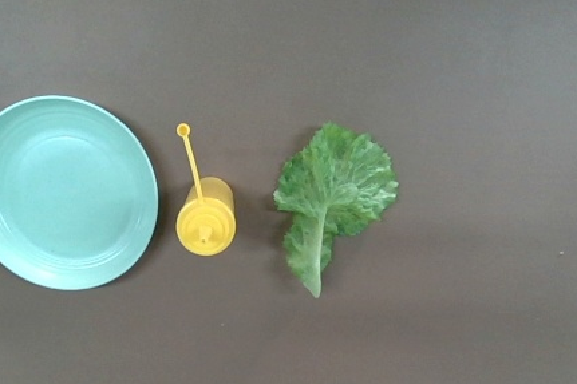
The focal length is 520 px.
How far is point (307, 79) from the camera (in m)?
0.517
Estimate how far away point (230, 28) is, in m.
0.505
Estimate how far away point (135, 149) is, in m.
0.518
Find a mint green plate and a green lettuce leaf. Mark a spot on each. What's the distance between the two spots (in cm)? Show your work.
Mint green plate: pixel (62, 197), depth ≈ 54.9 cm
Green lettuce leaf: pixel (339, 183), depth ≈ 52.8 cm
Difference across the image ≈ 29.0 cm
Depth difference = 54.9 − 52.8 = 2.1 cm
Total distance = √(difference across the image² + depth difference²) = √(29.0² + 2.1²) = 29.1 cm
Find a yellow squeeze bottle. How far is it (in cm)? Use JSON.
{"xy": [205, 220], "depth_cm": 40.6}
